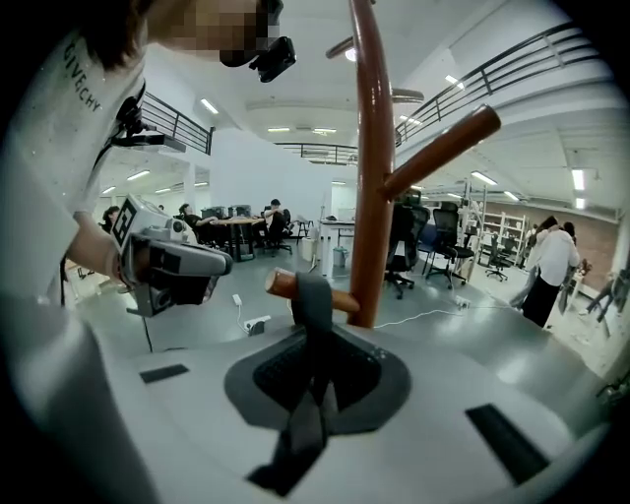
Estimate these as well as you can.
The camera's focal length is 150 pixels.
less depth (pixel (373, 283) vs the low peg near (278, 283)) ... the low peg near (278, 283)
pixel (425, 341) distance from pixel (246, 327) ... 150.1 centimetres
more distant: pixel (425, 341) or pixel (370, 142) ... pixel (425, 341)
